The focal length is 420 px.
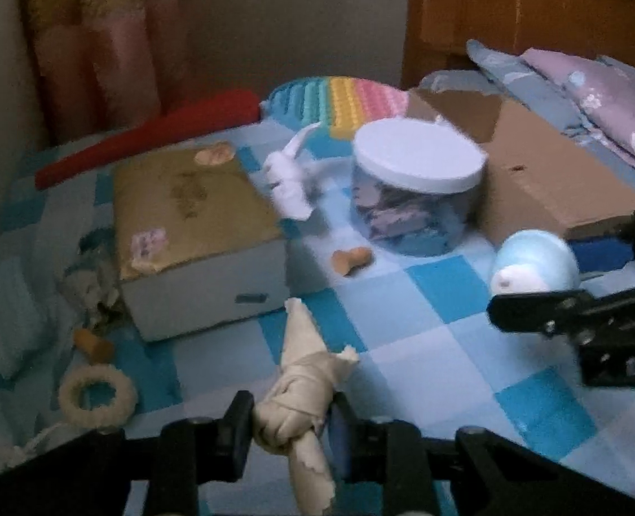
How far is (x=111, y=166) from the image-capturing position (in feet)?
1.321

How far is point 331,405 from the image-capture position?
0.432 feet

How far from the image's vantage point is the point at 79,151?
0.429 meters

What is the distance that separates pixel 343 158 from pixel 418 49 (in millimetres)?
872

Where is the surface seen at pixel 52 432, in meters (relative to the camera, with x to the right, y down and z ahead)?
(-0.145, 0.093, 0.182)

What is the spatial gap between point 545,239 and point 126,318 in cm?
24.3

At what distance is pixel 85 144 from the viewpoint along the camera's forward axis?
17.42 inches

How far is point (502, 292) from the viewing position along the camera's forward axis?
170 millimetres

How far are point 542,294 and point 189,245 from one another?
0.170 metres

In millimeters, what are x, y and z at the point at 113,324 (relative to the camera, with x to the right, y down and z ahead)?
(-129, 40, 241)

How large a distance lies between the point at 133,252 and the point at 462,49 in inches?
46.80

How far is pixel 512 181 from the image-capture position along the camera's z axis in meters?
0.278

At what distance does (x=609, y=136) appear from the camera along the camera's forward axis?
31.06 inches

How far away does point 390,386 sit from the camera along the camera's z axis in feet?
0.726

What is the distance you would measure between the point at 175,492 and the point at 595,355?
0.123 meters

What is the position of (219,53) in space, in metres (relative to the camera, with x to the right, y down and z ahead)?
(-0.263, -0.574, 1.050)

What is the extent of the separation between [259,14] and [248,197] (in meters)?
1.006

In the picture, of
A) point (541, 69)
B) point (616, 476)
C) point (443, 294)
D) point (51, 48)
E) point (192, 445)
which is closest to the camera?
point (192, 445)

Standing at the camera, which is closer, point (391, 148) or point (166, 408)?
point (166, 408)

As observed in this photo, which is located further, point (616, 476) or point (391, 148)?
point (391, 148)

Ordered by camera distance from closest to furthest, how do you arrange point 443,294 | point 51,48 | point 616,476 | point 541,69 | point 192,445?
point 192,445 → point 616,476 → point 443,294 → point 51,48 → point 541,69

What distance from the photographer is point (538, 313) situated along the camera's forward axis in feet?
0.474

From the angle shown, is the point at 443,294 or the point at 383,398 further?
the point at 443,294
